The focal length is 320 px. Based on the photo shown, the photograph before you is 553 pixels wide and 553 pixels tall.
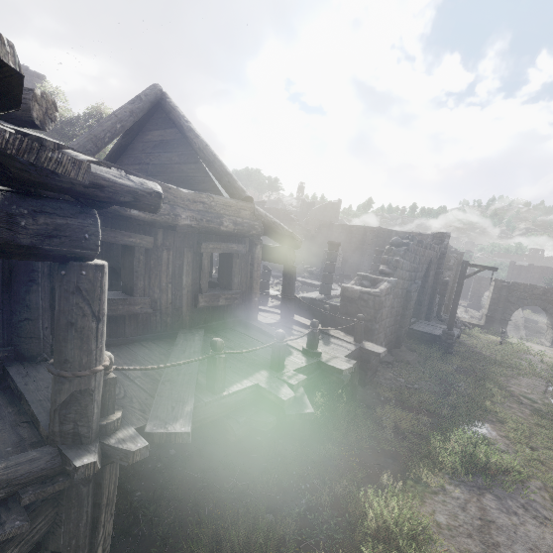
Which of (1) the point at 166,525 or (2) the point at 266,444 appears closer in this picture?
(1) the point at 166,525

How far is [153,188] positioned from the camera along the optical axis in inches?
128

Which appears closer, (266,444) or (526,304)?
(266,444)

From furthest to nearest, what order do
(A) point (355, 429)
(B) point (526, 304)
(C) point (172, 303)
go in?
(B) point (526, 304), (A) point (355, 429), (C) point (172, 303)

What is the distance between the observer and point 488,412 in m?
9.51

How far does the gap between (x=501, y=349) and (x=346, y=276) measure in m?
20.4

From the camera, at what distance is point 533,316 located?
6005cm

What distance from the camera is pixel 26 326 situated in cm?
442

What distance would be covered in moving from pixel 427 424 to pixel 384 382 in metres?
2.54

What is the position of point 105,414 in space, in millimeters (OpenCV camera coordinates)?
(-1812, 1472, 3373)

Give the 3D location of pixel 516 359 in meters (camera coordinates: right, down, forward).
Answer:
(12.83, 4.42, 16.56)

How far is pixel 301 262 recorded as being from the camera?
1380 inches

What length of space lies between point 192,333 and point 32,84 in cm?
2596

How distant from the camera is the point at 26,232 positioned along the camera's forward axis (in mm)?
2576

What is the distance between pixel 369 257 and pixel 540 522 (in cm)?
3563

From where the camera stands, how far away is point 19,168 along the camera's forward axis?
2393mm

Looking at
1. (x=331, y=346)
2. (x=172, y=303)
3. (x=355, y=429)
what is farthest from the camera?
(x=331, y=346)

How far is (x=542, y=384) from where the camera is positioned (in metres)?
13.1

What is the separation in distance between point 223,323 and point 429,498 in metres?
5.40

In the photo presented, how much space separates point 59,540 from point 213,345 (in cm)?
246

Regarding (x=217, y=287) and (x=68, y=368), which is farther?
(x=217, y=287)

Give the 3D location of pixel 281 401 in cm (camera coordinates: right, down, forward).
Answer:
(9, 194, 486)

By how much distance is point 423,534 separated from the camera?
467 cm
